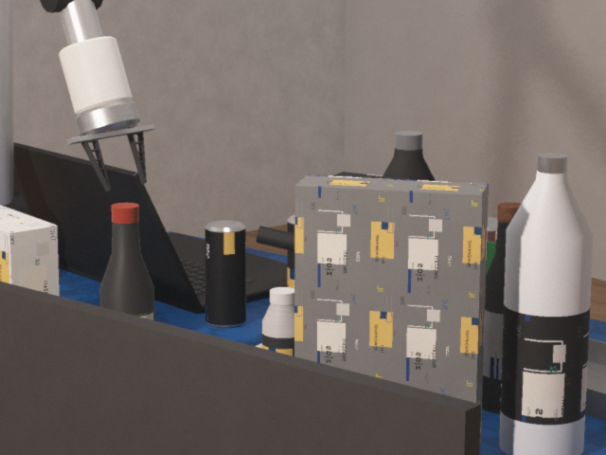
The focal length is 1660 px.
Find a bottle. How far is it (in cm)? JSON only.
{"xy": [546, 318], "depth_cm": 166.5}
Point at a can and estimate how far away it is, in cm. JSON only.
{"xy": [225, 274], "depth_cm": 213.5}
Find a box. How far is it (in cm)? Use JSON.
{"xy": [393, 280], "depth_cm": 165.1}
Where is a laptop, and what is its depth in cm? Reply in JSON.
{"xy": [90, 226], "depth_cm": 228.6}
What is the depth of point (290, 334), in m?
1.872
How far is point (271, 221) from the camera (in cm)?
559.8
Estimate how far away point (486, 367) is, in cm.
184.0
